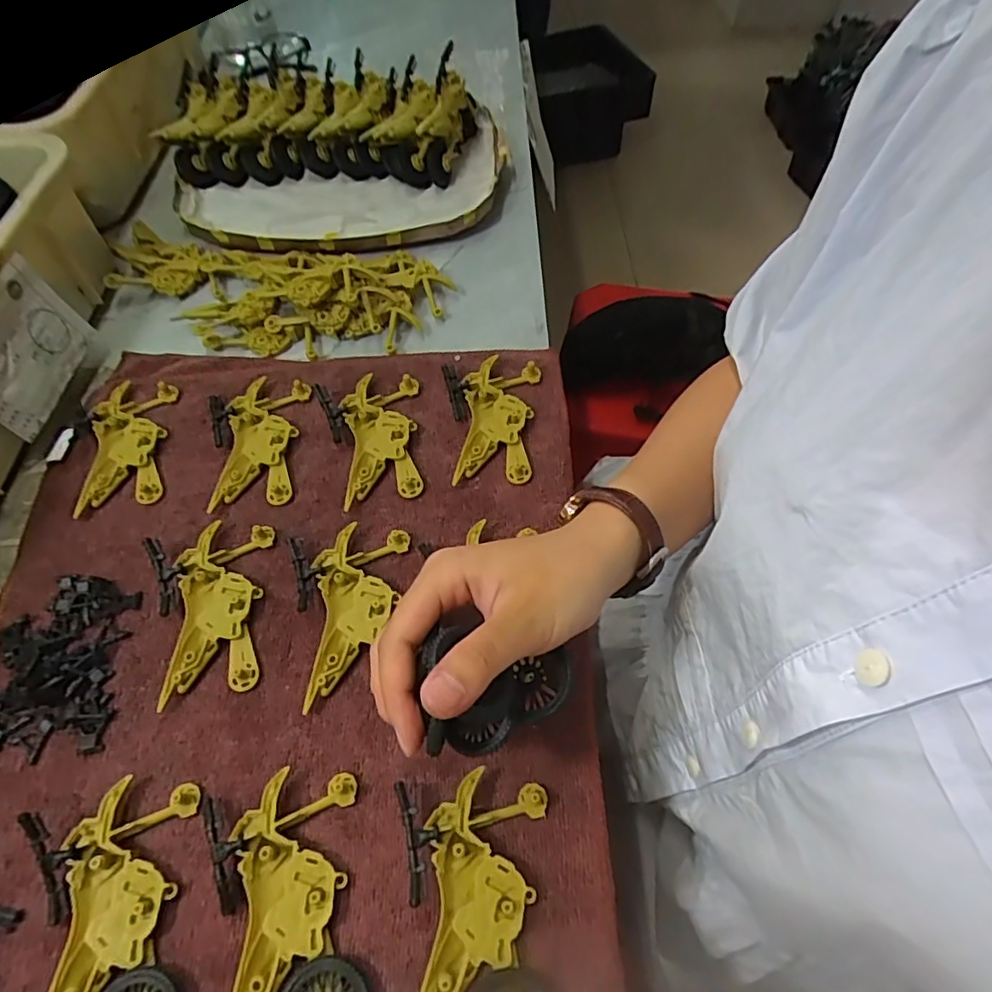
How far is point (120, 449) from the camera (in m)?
0.39
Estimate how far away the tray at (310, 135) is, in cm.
54.2
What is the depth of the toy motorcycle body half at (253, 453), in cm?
39.5
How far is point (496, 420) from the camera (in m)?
0.40
